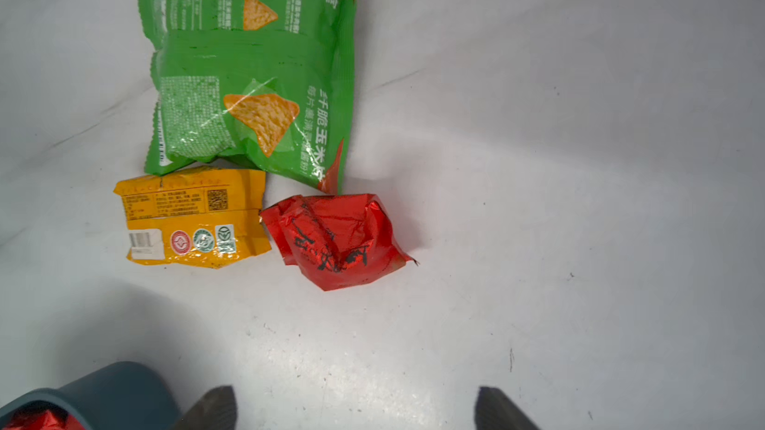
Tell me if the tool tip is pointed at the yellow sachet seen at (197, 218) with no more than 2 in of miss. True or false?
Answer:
False
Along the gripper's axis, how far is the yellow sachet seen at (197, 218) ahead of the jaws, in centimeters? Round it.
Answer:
That'd be 12 cm.
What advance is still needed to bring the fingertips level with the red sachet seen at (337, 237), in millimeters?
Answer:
94 mm along the approach axis.
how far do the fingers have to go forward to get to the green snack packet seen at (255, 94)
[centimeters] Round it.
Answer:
Approx. 12 cm.
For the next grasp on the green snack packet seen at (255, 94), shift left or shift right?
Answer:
left
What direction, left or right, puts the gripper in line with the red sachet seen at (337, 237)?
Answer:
Left, judging by the image.
